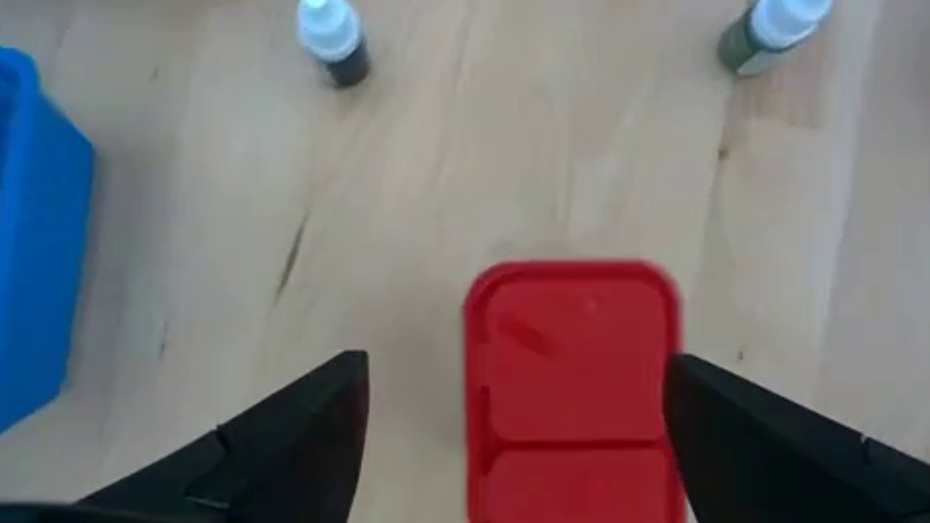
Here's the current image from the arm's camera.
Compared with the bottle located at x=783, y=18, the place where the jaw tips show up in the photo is lower.
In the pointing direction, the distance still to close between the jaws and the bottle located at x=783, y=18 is 11 cm.
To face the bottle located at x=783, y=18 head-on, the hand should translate 9 cm to the right and 6 cm up.
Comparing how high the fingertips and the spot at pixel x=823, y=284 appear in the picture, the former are lower.
